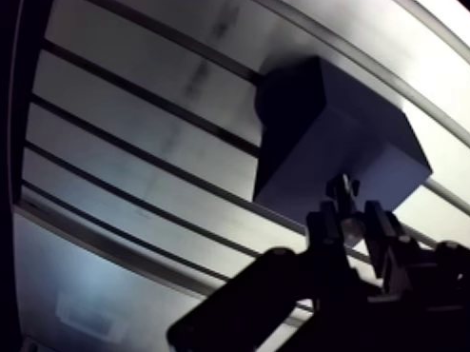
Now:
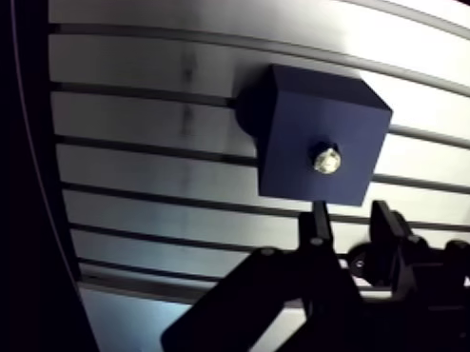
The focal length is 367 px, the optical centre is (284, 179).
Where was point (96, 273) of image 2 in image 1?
[36, 202]
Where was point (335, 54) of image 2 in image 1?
[386, 71]
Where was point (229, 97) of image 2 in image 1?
[256, 71]
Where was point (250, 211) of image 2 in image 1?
[222, 196]
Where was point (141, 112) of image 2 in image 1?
[150, 50]
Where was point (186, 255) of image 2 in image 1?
[139, 218]
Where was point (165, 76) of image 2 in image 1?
[194, 20]
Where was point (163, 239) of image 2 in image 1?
[121, 193]
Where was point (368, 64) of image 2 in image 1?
[413, 94]
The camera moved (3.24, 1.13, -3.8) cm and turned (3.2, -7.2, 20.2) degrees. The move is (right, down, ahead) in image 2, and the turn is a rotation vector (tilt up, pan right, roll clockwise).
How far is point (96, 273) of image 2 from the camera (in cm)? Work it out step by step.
Match in image 1: (36, 202)
Lens distortion: too large to triangulate
Depth by eye ≈ 36.9 cm
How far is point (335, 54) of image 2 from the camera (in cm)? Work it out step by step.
Match in image 1: (386, 71)
Lens distortion: too large to triangulate
Depth by eye ≈ 27.3 cm
